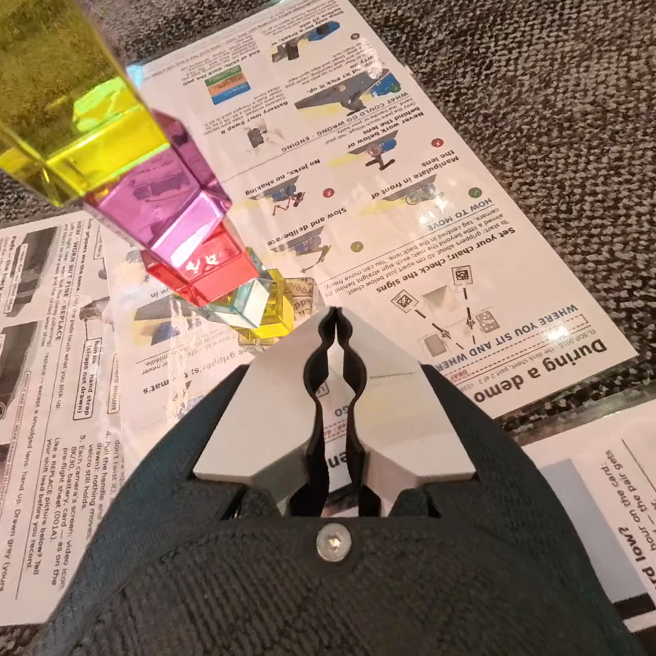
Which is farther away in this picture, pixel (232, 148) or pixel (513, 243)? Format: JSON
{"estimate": "pixel (232, 148)"}

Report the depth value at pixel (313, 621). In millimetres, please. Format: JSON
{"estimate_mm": 41}

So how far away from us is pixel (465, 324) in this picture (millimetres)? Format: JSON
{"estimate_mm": 173}

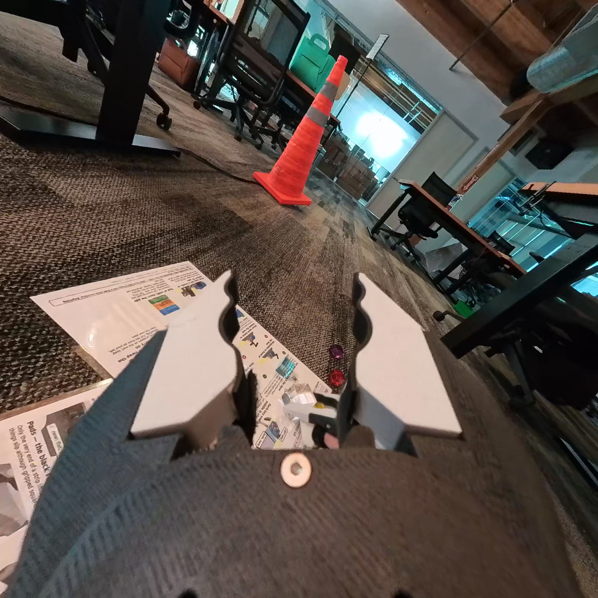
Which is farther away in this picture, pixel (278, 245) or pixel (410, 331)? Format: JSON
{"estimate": "pixel (278, 245)"}

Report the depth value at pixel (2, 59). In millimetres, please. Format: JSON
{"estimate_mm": 753}

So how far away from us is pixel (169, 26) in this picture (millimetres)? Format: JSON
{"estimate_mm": 962}

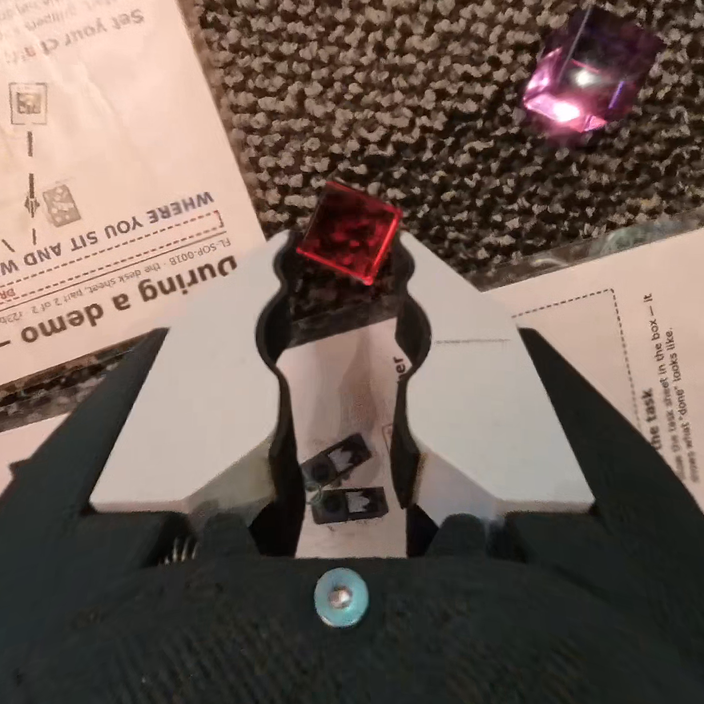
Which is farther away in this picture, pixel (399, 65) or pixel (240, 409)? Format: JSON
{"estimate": "pixel (399, 65)"}

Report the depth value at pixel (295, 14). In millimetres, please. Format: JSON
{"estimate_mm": 132}

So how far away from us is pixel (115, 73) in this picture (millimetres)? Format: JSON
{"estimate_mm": 133}

